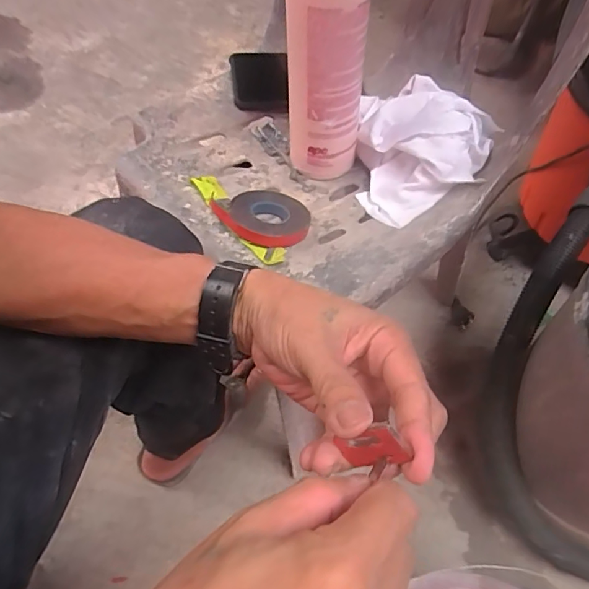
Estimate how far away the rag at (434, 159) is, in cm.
56.2
